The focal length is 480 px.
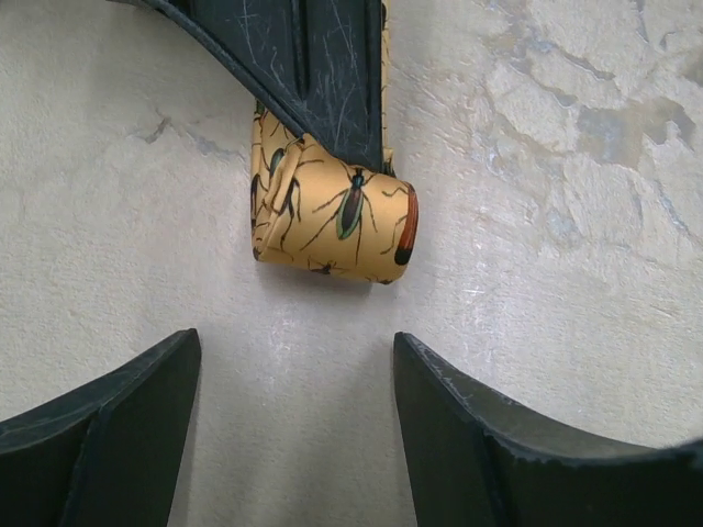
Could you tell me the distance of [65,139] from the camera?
0.548 feet

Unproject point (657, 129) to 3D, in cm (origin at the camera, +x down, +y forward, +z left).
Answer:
(-5.3, 19.3, -12.0)

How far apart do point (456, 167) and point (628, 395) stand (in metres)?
0.097

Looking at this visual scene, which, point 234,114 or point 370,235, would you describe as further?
point 234,114

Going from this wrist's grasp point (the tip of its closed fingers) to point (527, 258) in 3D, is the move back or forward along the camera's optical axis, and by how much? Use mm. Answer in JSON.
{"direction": "forward", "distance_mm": 25}

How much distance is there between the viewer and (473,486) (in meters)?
0.075

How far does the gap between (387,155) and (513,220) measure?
0.177 feet

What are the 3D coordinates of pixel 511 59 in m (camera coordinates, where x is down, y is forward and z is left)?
(-0.082, 0.196, -0.064)

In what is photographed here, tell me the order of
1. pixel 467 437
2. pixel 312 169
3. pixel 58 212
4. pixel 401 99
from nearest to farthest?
1. pixel 467 437
2. pixel 312 169
3. pixel 58 212
4. pixel 401 99

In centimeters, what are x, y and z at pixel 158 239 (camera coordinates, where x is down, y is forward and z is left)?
(-0.8, 16.0, 6.7)

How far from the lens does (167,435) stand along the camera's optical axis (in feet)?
0.377

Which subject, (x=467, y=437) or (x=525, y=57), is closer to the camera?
(x=467, y=437)

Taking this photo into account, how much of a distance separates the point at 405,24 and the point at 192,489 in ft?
0.621

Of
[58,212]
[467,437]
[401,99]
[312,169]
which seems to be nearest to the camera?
[467,437]

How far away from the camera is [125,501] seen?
8.9 centimetres

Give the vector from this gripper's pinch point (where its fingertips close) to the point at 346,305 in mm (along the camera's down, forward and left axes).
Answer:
(-11, 13, -16)

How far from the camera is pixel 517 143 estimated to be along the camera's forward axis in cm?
18.5

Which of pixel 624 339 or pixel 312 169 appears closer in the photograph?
pixel 312 169

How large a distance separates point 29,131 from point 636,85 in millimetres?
237

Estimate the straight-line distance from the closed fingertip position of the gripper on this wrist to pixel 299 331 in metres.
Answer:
0.010

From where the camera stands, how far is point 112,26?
182mm

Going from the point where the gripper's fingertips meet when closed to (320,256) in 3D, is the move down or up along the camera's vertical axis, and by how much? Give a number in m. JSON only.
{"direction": "up", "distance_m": 0.027}

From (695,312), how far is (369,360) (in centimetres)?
11.6

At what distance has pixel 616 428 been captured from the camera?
0.520 ft

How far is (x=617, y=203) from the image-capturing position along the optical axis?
18.2 centimetres

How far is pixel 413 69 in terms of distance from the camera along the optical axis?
7.49 inches

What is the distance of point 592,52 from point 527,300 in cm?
11.2
